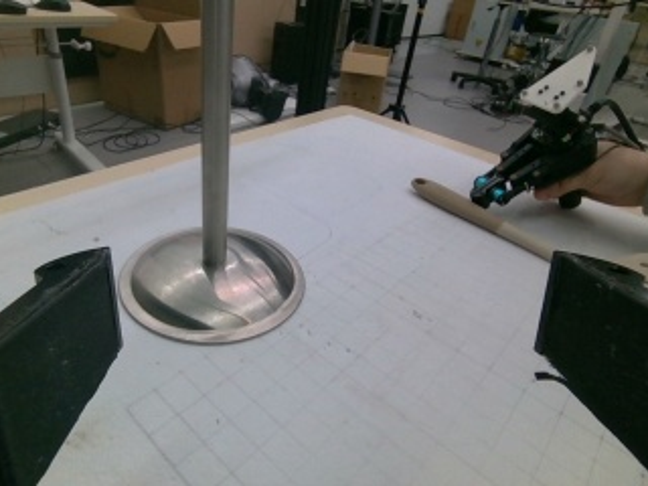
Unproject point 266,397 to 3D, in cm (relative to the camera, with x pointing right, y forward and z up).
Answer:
(-3.6, 26.8, -9.5)

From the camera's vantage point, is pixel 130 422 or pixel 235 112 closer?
pixel 130 422

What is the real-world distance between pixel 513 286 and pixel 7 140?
2.18 metres

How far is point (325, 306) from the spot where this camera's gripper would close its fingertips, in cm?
24.0

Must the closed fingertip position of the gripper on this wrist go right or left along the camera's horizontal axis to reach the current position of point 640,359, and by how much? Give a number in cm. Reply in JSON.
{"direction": "right", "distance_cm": 4.9}

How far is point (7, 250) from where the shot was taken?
0.35m

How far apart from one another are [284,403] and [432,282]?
0.19 m

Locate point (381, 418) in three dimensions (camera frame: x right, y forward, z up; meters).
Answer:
(0.034, 0.270, -0.106)

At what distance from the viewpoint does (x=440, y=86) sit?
4081 millimetres

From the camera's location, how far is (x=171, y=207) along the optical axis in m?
0.44

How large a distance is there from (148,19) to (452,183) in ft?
7.49

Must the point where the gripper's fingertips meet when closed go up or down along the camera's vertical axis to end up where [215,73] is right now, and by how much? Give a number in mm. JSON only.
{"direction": "up", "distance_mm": 109}

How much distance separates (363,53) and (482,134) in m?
0.93

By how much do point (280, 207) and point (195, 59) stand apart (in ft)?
6.71

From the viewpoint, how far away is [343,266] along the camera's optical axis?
40.2cm

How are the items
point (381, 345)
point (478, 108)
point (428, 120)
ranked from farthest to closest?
point (478, 108)
point (428, 120)
point (381, 345)

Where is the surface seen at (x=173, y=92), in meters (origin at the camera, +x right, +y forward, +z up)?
(-0.776, 2.182, 0.776)

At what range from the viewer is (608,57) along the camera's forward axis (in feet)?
10.64

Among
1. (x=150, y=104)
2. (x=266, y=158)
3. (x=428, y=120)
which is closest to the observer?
(x=266, y=158)

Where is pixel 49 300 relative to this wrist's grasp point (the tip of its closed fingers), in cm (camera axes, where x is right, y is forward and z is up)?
(-4.1, -5.1, -0.2)

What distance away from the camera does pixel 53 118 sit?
6.640 feet

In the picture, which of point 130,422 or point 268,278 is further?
point 268,278

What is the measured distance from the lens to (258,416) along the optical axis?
25.6cm

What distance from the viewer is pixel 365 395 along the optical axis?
283mm

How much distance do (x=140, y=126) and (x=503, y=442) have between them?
2371 millimetres

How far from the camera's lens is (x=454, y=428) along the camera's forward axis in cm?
27.4

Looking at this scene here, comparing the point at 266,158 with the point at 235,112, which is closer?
the point at 266,158
